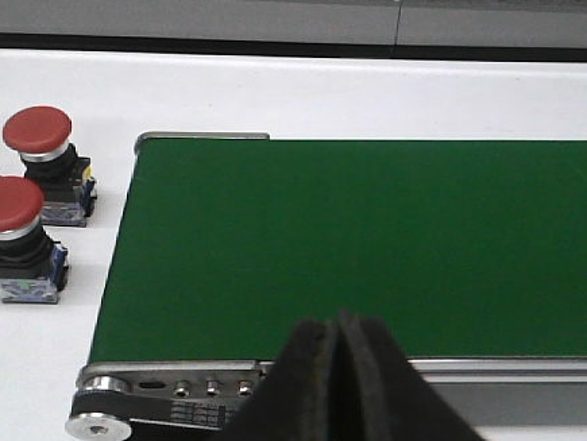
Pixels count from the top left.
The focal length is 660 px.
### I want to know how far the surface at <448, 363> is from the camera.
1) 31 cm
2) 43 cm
1)

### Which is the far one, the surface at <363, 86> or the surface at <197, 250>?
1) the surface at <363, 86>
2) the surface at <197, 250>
1)

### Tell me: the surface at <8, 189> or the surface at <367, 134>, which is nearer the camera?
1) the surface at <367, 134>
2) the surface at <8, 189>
2)

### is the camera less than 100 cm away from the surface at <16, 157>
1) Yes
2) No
1)

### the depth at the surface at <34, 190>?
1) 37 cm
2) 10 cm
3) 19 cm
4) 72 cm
1)

